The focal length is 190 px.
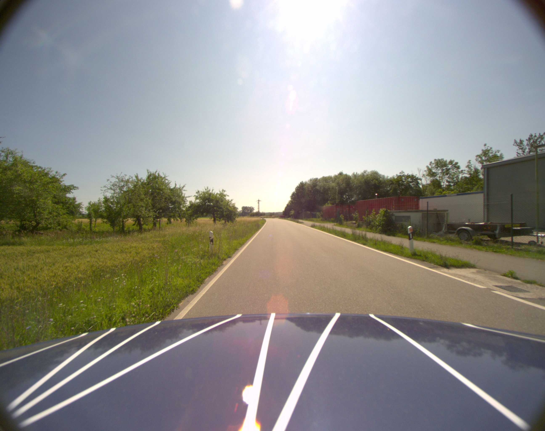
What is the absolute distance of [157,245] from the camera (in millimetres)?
8630

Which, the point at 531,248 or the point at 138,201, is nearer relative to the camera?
the point at 531,248

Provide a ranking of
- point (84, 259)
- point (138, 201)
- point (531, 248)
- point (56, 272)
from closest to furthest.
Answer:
point (56, 272) → point (84, 259) → point (531, 248) → point (138, 201)

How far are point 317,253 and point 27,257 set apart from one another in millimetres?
11396

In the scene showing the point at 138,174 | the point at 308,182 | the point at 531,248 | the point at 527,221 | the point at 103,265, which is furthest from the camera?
the point at 308,182

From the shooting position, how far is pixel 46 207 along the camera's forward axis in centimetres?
1333

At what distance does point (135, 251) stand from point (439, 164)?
220 ft

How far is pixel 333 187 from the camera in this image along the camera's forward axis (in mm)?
65809

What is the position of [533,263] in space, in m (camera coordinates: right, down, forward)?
(7.92, 1.39, 5.83)

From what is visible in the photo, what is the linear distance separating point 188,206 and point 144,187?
5042 mm

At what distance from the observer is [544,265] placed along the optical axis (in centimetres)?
558

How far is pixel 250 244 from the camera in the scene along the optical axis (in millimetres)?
11279

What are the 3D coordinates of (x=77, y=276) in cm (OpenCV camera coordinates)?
(-424, 127, 414)

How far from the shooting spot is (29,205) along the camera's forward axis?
1351 centimetres

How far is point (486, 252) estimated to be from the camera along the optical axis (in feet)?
24.0

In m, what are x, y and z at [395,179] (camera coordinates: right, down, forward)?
(33.36, -10.39, 52.33)

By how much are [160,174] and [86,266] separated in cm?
2573

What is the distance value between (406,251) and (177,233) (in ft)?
44.5

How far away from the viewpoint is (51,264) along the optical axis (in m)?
5.73

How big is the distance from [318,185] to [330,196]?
19.9ft

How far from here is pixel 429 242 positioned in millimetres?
9835

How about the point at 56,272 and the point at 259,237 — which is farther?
the point at 259,237

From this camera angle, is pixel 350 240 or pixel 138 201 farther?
pixel 138 201
